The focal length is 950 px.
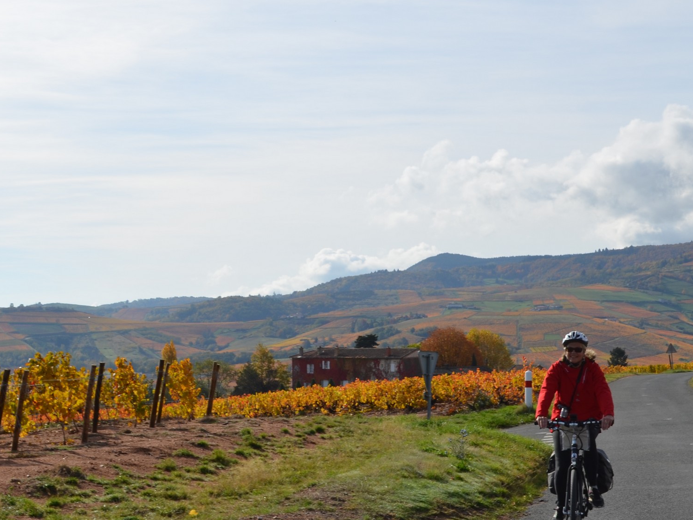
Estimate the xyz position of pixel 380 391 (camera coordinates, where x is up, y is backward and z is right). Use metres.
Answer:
(-5.08, -36.54, 1.32)

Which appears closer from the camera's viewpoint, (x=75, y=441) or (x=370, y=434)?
(x=75, y=441)

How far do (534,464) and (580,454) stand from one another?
29.2ft

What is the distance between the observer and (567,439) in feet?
34.1

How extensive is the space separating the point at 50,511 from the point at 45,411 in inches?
327

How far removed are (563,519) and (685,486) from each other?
17.4ft

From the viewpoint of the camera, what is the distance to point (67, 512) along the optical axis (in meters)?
11.7

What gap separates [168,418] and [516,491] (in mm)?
14721

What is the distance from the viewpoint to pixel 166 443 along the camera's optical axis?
17697mm

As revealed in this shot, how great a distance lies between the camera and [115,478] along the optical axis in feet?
45.8

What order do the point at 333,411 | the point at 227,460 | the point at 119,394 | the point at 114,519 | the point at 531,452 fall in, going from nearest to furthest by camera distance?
the point at 114,519 < the point at 227,460 < the point at 531,452 < the point at 119,394 < the point at 333,411

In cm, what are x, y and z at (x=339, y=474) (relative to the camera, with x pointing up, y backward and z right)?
(-343, -1503, -11)

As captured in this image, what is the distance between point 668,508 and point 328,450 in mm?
8671

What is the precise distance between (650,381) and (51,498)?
5993cm

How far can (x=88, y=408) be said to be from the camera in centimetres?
1798

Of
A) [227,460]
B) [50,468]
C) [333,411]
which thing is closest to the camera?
[50,468]

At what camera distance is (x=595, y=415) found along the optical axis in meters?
9.59

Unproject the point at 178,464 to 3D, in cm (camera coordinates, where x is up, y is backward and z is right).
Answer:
(-339, -1582, -276)

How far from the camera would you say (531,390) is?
114 feet

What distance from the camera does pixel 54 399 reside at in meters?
19.5

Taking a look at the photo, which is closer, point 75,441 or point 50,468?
point 50,468

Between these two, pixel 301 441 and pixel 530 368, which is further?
pixel 530 368

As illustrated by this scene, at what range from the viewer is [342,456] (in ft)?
60.0
